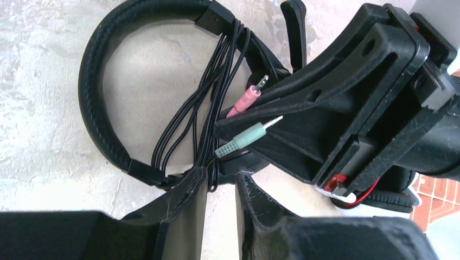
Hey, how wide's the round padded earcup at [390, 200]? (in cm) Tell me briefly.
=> roughly 2.3 cm
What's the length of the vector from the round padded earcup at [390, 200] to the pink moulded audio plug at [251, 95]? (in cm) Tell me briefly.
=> Around 26.4 cm, point to point.
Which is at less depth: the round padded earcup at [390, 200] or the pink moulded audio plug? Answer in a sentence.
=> That's the pink moulded audio plug.
